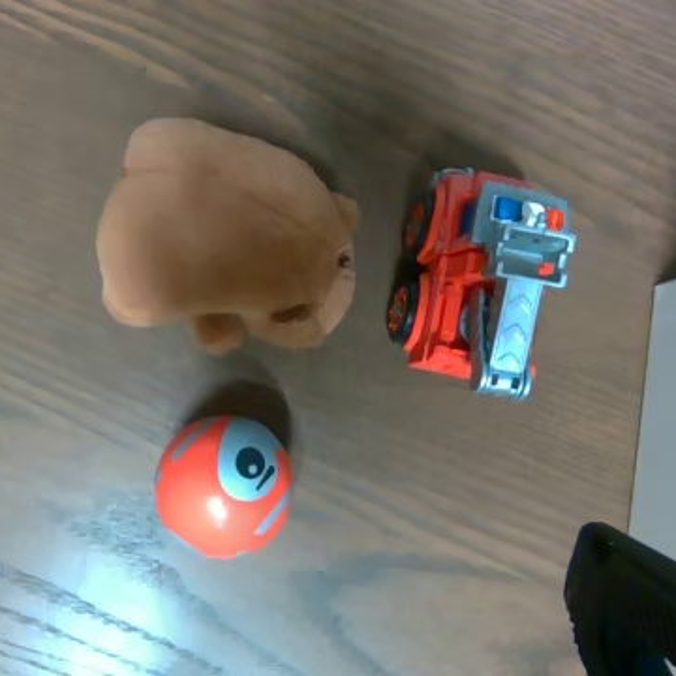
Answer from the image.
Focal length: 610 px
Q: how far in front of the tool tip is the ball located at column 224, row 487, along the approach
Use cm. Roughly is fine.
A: The ball located at column 224, row 487: 12 centimeters.
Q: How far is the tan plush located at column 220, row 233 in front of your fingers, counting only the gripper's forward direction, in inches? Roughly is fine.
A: I'd say 5 inches.
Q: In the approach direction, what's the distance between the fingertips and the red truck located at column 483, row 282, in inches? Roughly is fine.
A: 6 inches more.
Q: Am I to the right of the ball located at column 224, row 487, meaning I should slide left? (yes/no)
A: yes
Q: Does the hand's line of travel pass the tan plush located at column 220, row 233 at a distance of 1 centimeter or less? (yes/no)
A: no
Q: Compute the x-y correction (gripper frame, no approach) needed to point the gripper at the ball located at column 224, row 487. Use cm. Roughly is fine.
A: Go 2 centimeters left and 8 centimeters down.
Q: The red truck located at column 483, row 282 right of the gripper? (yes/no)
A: yes
